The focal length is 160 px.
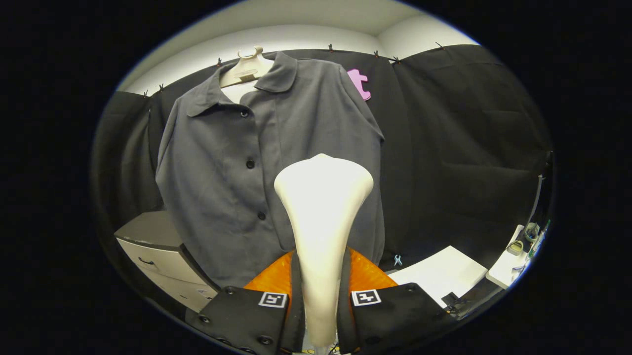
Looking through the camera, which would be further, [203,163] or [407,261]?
[407,261]

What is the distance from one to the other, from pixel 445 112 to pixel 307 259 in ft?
3.908

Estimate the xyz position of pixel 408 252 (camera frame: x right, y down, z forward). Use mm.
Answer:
(796, 705, 1176)

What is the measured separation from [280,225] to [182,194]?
21.6 centimetres

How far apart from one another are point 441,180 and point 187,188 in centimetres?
124.7

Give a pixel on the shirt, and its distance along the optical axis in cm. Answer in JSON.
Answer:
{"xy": [236, 163], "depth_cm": 25.0}

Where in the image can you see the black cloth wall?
(459, 148)

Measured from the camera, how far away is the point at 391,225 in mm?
1212

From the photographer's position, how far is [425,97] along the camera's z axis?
79.3 centimetres

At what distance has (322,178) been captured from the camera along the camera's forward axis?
0.487 ft

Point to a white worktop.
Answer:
[445, 273]

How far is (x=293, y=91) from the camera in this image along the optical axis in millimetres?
252

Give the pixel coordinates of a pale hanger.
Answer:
[245,69]

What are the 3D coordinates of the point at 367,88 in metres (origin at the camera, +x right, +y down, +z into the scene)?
(0.321, -0.738, 0.881)

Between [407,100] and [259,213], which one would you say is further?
[407,100]

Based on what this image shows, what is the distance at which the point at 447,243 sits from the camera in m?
0.880

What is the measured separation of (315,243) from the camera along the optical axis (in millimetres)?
121

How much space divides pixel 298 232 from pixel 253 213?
0.172m

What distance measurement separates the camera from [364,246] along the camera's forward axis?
30.6 centimetres

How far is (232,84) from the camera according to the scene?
227 millimetres

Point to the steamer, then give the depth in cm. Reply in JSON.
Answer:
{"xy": [322, 217], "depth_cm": 13.1}

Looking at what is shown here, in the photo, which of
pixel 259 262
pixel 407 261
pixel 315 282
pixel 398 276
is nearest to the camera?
pixel 315 282
